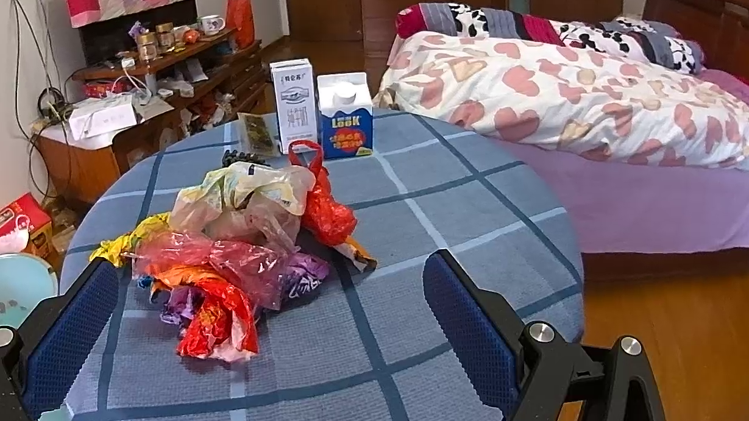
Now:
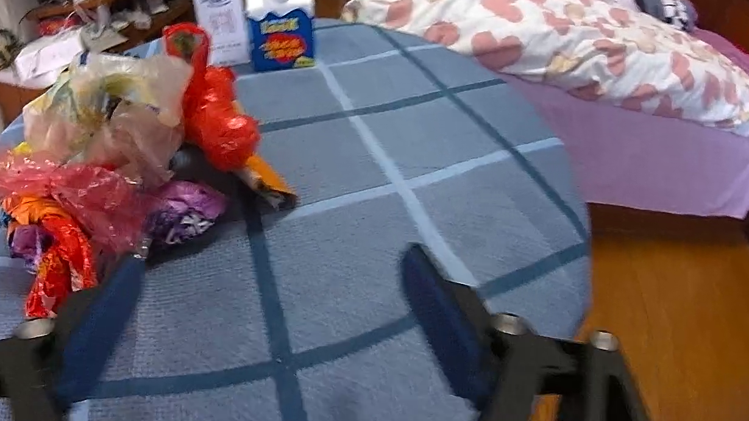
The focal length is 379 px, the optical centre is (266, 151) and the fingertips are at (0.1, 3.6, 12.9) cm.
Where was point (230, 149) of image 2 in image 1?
[338, 231]
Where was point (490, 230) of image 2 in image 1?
[510, 281]
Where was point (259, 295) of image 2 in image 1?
[357, 330]
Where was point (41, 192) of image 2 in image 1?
[200, 262]
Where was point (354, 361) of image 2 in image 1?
[426, 366]
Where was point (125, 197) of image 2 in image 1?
[273, 266]
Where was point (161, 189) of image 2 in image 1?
[287, 259]
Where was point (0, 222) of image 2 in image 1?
[133, 282]
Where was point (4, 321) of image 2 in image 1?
[153, 360]
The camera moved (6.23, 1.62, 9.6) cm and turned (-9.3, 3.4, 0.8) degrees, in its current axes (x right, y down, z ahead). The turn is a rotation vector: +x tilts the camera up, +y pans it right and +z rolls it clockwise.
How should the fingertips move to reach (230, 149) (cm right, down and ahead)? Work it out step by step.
Same point in image 1: (338, 231)
Lens distortion: small
Corrected for the turn = (338, 231) rotated by (9.3, -3.4, -0.8) degrees = (314, 167)
Shift in x = 314 − 230 = 84 px
Pixels from centre = 314 − 266 = 48 px
Depth = (focal length × move right − pixels from centre × move ahead) ÷ shift = (379 × 6.23 − 48 × 9.6) ÷ 84 = (2361.17 − 460.8) ÷ 84 = 1900.37 ÷ 84 = 22.6 cm
Right of the camera = (x − centre x) × depth ÷ focal length = (230 − 266) × 22.6 ÷ 379 = -2.1 cm
Down from the camera = (y − centre y) × depth ÷ focal length = (149 − 151) × 22.6 ÷ 379 = -0.1 cm
From the fingertips = (right, down, depth) − fingertips = (-2.1, -0.1, 22.6) − (0.1, 3.6, 12.9) = (-2.2, -3.7, 9.7) cm
Would the fingertips close on that exact spot? no
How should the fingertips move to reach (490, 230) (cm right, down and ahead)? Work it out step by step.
Same point in image 1: (510, 281)
Lens distortion: too large to triangulate
Depth by eye ≈ 20.3 cm
Right of the camera ≈ 14.0 cm
Down from the camera ≈ 4.9 cm
From the fingertips = (right, down, depth) − fingertips = (14.0, 4.9, 20.3) − (0.1, 3.6, 12.9) = (13.9, 1.3, 7.4) cm
Would the fingertips close on that exact spot? no
